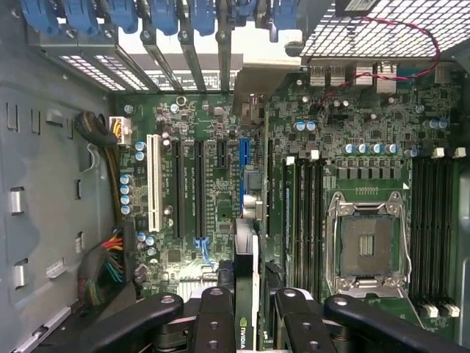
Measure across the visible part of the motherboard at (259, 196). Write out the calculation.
Real size ≈ 31.7 cm
Edges: (121, 187), (457, 210)
Size in pixels = √((457 - 121)² + (210 - 187)²) = 337 px
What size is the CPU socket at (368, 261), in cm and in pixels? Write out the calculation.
Real size ≈ 8.5 cm
Edges: (368, 202), (368, 293)
Size in pixels = 293 - 202 = 91 px
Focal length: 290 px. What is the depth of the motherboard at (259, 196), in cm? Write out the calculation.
Depth = focal length · real size / size in pixels = 290 · 31.7 / 337 = 27.3 cm
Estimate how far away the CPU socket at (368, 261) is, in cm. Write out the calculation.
Depth = focal length · real size / size in pixels = 290 · 8.5 / 91 = 27.1 cm
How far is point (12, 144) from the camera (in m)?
0.144
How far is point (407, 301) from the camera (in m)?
0.263
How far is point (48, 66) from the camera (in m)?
0.173
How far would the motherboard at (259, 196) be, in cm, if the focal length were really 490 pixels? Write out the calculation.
Depth = focal length · real size / size in pixels = 490 · 31.7 / 337 = 46.1 cm
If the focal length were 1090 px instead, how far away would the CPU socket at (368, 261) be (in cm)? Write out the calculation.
Depth = focal length · real size / size in pixels = 1090 · 8.5 / 91 = 101.8 cm
